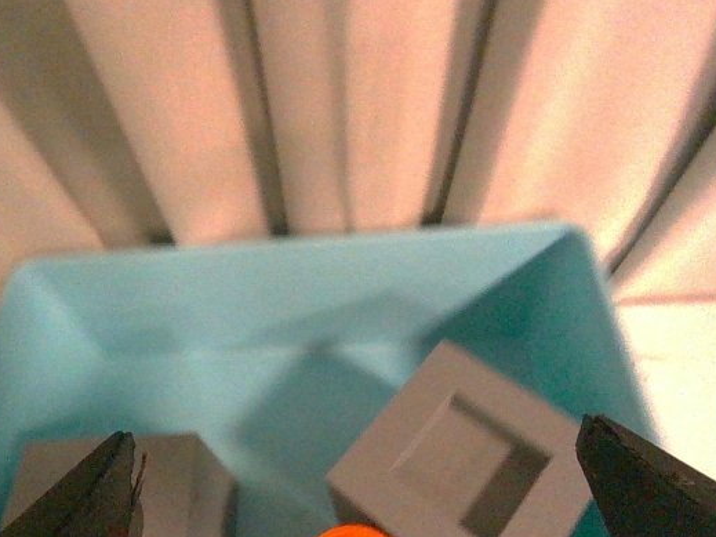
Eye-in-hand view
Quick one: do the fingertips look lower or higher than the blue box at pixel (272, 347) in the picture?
Lower
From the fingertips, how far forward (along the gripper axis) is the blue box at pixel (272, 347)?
233 mm
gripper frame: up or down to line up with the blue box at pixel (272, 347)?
Down
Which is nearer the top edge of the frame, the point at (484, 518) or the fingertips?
The fingertips
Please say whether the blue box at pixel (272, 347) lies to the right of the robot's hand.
Nope
